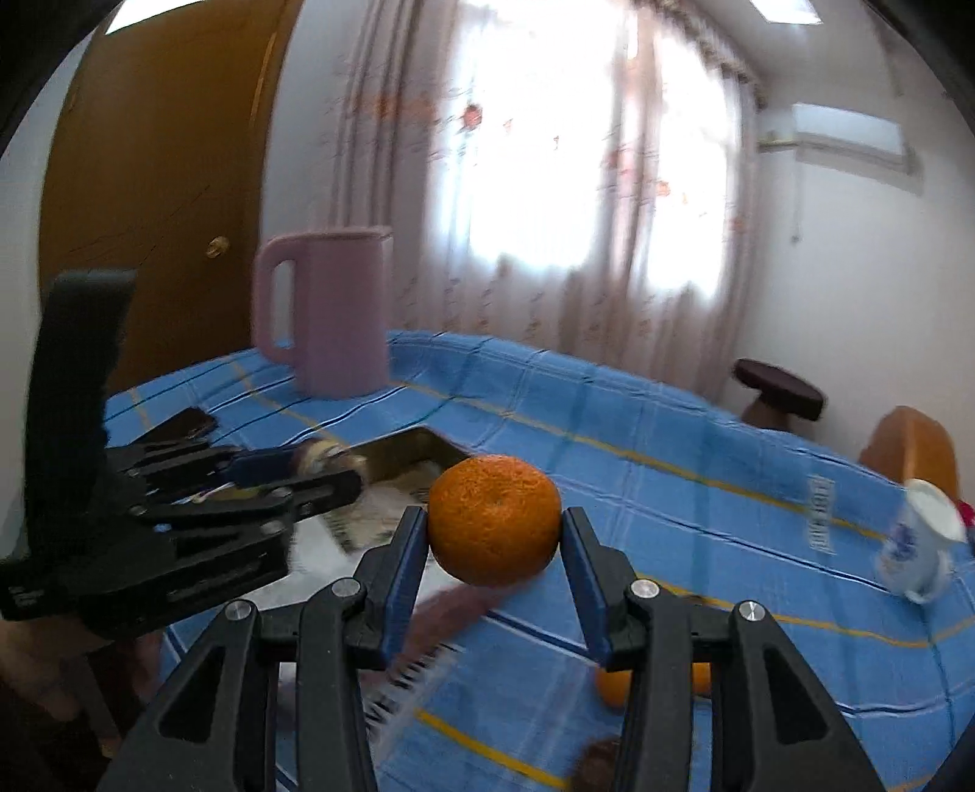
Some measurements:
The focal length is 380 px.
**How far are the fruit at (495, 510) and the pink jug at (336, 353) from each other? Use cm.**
39.2 cm

